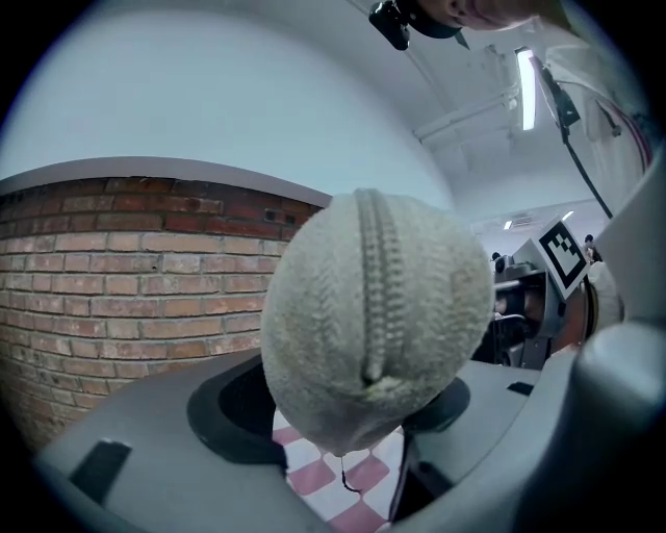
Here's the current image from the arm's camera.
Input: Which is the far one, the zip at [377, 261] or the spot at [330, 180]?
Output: The spot at [330, 180]
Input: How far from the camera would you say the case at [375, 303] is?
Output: Around 2.1 inches
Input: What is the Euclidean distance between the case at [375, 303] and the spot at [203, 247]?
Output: Around 19.8 inches
